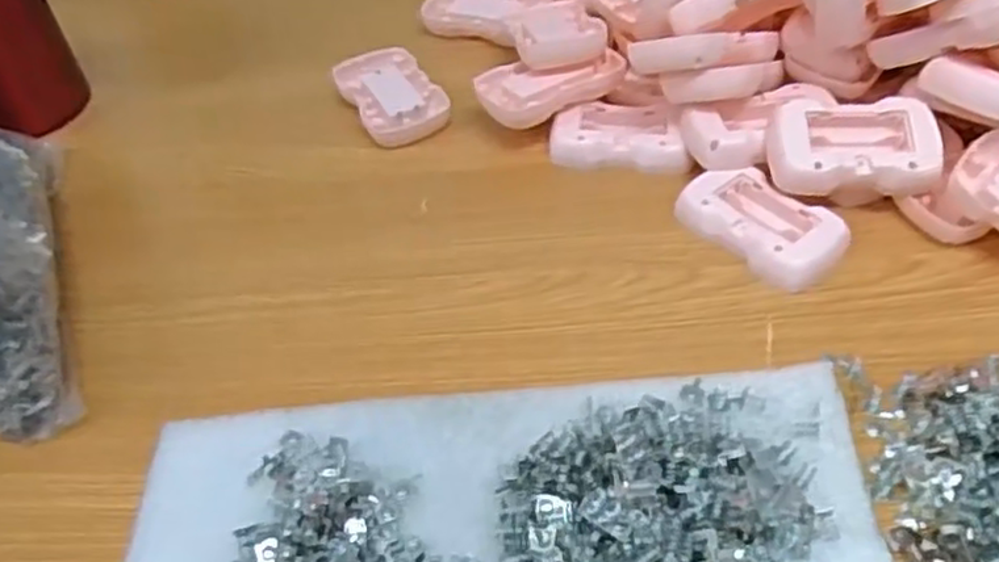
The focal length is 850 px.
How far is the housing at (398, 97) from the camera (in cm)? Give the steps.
Edges: (363, 53), (424, 138)
True size ~ 6.8 cm
Size in the image = sqrt((424 - 363)**2 + (138 - 53)**2) = 105 px
Distance = focal length * true size / size in the image = 850 * 6.8 / 105 = 55.0 cm
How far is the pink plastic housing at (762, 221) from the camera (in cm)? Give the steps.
Edges: (689, 183), (833, 266)
True size ~ 8.8 cm
Size in the image = sqrt((833 - 689)**2 + (266 - 183)**2) = 166 px
Distance = focal length * true size / size in the image = 850 * 8.8 / 166 = 45.1 cm
